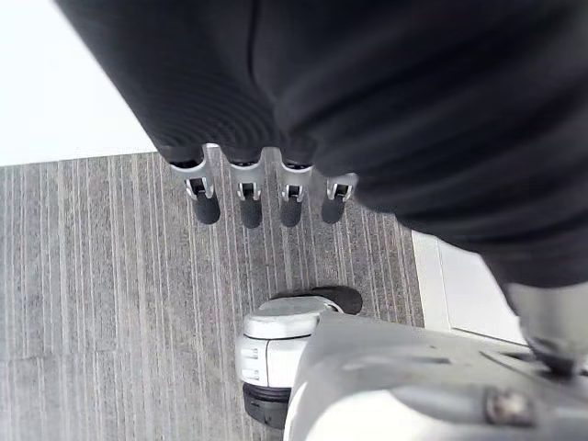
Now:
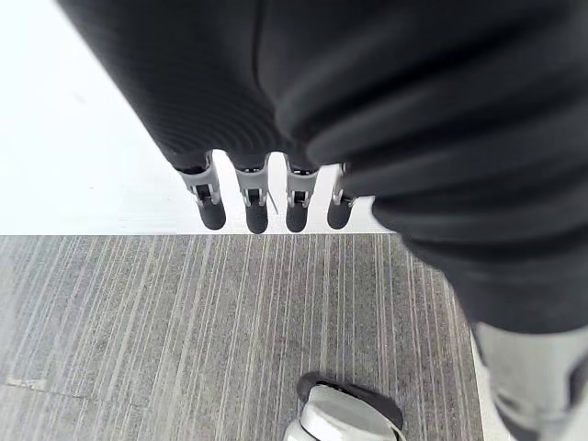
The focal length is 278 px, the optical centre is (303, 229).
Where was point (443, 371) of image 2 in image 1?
[389, 261]
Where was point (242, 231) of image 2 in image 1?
hidden
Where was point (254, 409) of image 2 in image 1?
[231, 325]
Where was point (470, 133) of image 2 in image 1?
on the gripper
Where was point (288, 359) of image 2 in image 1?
[255, 276]
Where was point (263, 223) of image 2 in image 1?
moved
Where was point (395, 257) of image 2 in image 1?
hidden
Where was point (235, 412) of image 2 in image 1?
[212, 333]
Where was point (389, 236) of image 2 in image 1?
hidden
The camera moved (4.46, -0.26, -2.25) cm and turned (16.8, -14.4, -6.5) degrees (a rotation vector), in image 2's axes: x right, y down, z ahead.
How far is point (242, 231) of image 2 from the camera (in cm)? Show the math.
In image 1: hidden, so can't triangulate
Estimated depth ≈ 62.2 cm
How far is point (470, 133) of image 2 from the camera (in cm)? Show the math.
In image 1: it moves with the camera, so can't triangulate
Estimated depth ≈ 5.7 cm
